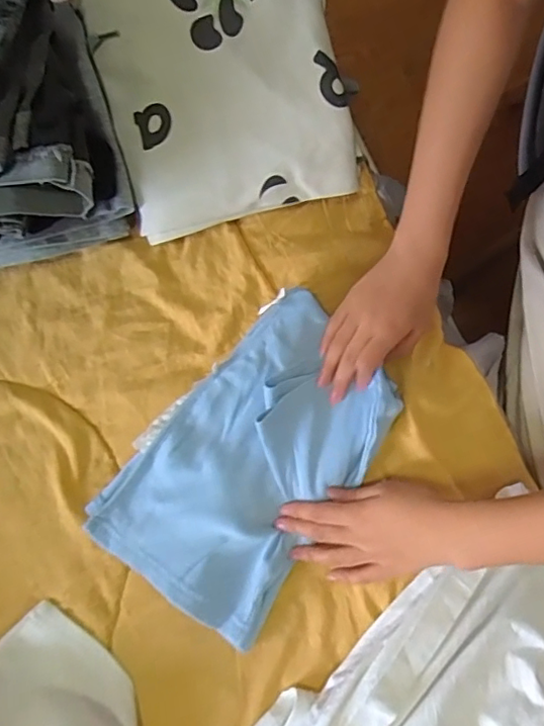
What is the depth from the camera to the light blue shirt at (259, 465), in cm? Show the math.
Opposite edges: (328, 317), (131, 570)
Physical span across the line of sight ≈ 28.3 cm
Apparent span = √((328 - 131)² + (570 - 317)²) = 321 px
Focal length ≈ 560 px
Distance from the camera = focal length × physical span / apparent span = 560 × 28.3 / 321 = 49.4 cm
